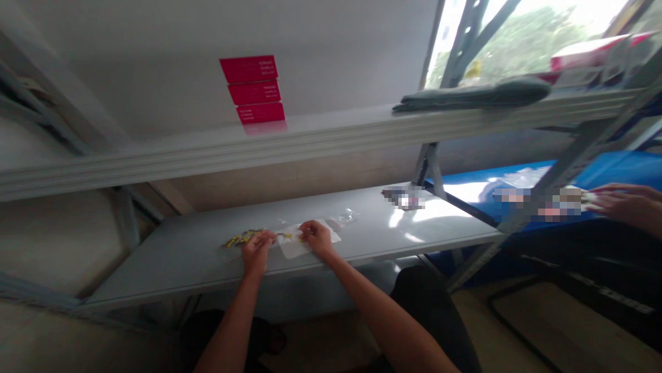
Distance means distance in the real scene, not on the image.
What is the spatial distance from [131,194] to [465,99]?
999 mm

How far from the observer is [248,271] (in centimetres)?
38.2

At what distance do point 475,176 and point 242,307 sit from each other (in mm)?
1002

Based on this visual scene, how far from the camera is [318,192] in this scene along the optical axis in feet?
3.267

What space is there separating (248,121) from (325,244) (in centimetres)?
44.1

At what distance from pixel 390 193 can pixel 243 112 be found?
2.163ft

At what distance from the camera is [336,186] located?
3.340 ft

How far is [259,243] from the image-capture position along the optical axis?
0.479 metres

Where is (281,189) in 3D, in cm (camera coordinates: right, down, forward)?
(-26.8, 2.5, 92.6)

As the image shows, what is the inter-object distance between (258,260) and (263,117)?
456 mm

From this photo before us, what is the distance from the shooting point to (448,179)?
0.819 meters

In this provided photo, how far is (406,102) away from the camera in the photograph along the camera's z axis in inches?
12.03

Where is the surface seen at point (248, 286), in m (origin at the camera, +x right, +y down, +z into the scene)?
(-0.173, 0.277, 0.349)

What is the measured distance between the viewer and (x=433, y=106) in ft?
0.939

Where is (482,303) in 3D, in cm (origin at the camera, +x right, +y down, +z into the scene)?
(67.0, 70.0, 88.2)

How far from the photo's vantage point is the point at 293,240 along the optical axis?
1.731 ft

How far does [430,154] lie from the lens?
30.03 inches

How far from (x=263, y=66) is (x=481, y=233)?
781mm
